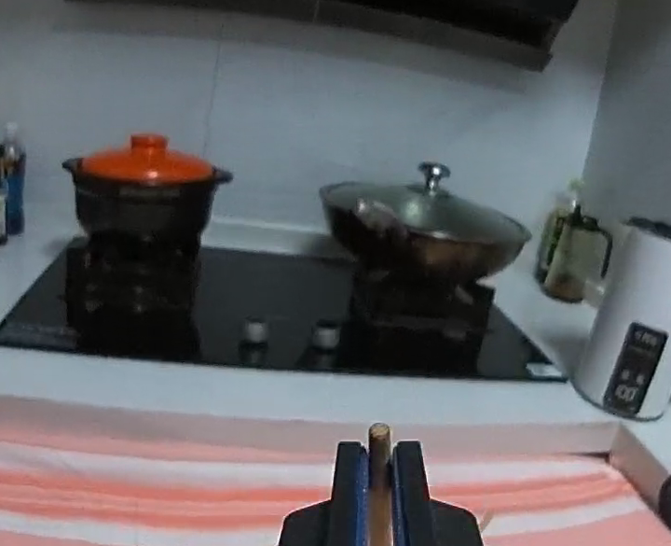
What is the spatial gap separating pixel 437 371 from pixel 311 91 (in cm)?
59.4

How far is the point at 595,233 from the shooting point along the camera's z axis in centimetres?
104.6

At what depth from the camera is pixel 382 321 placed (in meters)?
0.827

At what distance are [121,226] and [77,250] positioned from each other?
75 millimetres

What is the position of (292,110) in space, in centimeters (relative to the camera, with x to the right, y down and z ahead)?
(-8.3, -30.3, 104.7)

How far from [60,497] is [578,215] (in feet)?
3.331

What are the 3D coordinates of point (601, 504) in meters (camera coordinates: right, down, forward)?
(0.298, 0.258, 0.562)

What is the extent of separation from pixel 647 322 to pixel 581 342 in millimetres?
274

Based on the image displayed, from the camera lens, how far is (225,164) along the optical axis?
106.5 cm

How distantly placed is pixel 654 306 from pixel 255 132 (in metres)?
0.750

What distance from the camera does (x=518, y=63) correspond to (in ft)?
3.417

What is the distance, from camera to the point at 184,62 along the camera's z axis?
3.231 ft

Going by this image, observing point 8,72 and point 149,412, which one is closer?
point 149,412

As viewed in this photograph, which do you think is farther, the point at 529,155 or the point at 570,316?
the point at 529,155

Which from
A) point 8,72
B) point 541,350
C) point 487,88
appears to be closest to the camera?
point 541,350

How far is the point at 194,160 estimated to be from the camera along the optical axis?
2.595ft

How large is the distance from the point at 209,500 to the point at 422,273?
42.1cm

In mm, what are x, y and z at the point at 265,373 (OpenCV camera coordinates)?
(-81, 114, 647)

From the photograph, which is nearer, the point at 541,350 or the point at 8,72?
the point at 541,350

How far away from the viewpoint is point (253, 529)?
479mm

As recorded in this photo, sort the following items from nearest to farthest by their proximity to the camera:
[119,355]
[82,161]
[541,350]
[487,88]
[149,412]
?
[149,412] < [119,355] < [82,161] < [541,350] < [487,88]

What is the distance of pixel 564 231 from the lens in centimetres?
109.0

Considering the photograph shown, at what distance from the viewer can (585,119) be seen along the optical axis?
1130mm
